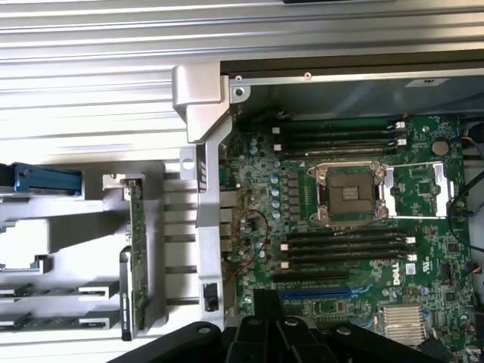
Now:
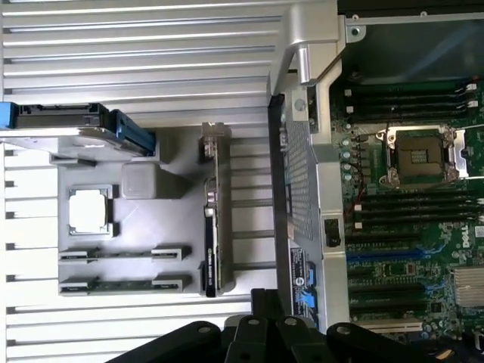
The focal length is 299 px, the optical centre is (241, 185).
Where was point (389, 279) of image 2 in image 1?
[319, 317]
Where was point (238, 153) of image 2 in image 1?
[171, 187]
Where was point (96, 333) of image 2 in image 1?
out of view
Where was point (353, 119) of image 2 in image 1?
[283, 156]
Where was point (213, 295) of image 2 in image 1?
[129, 339]
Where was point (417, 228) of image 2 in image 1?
[348, 265]
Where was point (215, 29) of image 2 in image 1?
[151, 62]
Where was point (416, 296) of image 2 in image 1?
hidden
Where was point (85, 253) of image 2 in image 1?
[13, 291]
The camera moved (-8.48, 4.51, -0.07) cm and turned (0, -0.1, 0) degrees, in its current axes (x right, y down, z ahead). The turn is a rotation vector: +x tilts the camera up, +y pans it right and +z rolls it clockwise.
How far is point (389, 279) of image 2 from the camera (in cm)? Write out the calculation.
Match in image 1: (319, 317)
Lens distortion: small
With the camera's turn undone = (319, 317) rotated by (0, 0.1, 0) degrees = (320, 317)
Parallax in x = 320 - 389 = -69 px
Pixels from centre = 320 - 241 = 79 px
Depth = (focal length * move right - pixels from centre * move ahead) / parallax = (299 * (-8.48) - 79 * (-0.07)) / (-69) = (-2535.52 - (-5.53)) / (-69) = -2529.99 / (-69) = 36.7 cm
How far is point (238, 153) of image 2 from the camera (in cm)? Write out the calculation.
Match in image 1: (171, 187)
Lens distortion: small
With the camera's turn undone = (171, 187) rotated by (0, 0.1, 0) degrees = (172, 187)
Parallax in x = 172 - 238 = -66 px
Pixels from centre = 172 - 241 = -69 px
Depth = (focal length * move right - pixels from centre * move ahead) / parallax = (299 * (-8.48) - (-69) * (-0.07)) / (-66) = (-2535.52 - 4.83) / (-66) = -2540.35 / (-66) = 38.5 cm
